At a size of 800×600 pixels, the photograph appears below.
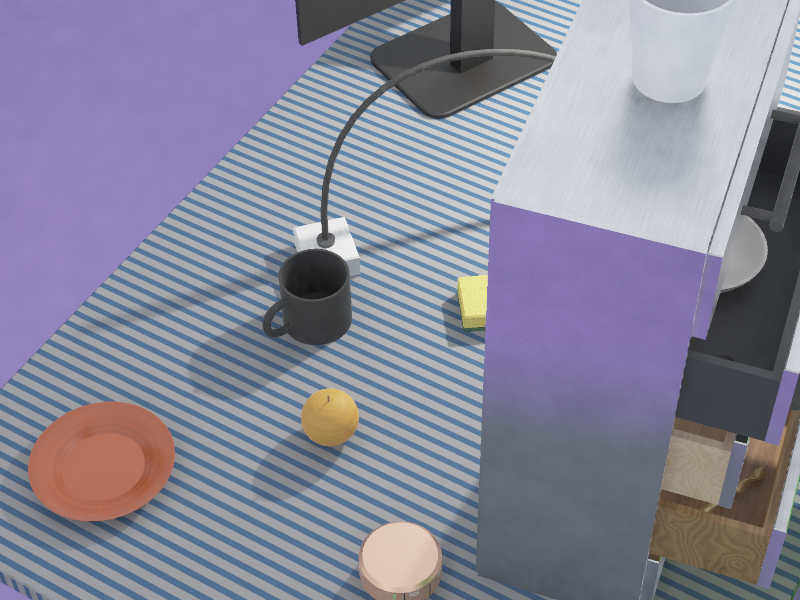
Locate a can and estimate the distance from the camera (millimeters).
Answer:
(400, 562), 1574 millimeters

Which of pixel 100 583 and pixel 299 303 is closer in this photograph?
pixel 100 583

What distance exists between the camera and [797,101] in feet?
6.820

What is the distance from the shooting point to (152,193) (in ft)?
9.851

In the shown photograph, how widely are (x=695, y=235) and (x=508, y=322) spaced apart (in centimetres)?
19.3

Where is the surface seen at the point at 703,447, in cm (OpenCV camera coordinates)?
(26.2, 12.7, 134.1)

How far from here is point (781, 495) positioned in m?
1.411

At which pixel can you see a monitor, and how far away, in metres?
[438, 40], 2.158 metres

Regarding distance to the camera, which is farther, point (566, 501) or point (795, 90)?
point (795, 90)

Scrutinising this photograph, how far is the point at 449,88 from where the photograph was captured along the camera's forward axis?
2091mm

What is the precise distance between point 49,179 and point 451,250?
1.362 m

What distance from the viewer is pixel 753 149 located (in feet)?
4.076

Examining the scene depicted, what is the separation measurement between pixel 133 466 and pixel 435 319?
394 mm

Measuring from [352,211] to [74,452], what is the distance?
0.476 metres

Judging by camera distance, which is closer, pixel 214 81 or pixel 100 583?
pixel 100 583

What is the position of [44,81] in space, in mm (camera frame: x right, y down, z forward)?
(-738, -453, 3226)

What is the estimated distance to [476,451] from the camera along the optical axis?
5.600 ft

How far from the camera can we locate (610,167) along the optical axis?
47.99 inches

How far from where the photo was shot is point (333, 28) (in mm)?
1952
